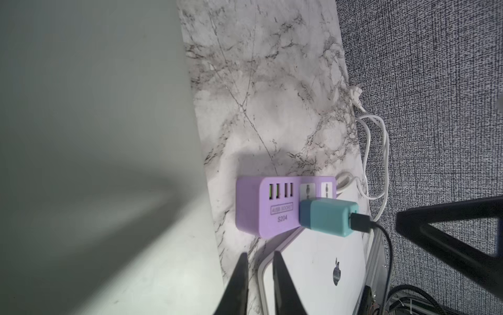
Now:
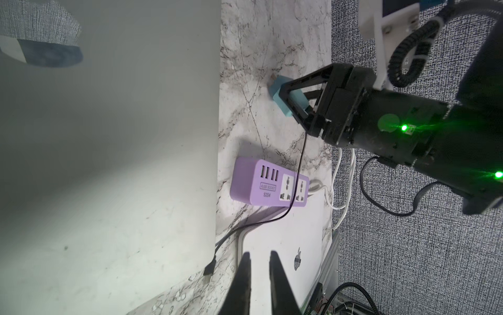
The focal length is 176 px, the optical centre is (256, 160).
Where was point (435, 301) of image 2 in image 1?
out of view
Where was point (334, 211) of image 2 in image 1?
[371, 201]
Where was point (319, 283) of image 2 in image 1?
[366, 287]
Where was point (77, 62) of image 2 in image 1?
out of view
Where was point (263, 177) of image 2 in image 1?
[273, 198]
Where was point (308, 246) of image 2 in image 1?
[347, 256]
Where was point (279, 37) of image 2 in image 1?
[268, 15]
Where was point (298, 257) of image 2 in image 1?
[336, 269]
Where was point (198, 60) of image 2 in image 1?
[153, 71]
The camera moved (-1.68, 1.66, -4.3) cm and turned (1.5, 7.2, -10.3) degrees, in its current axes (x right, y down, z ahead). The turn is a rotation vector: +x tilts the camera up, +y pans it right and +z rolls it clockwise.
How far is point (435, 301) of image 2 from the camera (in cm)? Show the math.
Match in image 1: out of view, so can't triangulate
Estimated depth ~ 52.4 cm
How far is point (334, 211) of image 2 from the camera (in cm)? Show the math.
Match in image 1: (371, 201)
Lens distortion: small
Without the rotation = (371, 201) rotated by (-1.5, -7.2, 10.3) degrees = (334, 220)
Shift in y = 220 - 211 = 9 px, too small to triangulate
Estimated depth ~ 56.8 cm
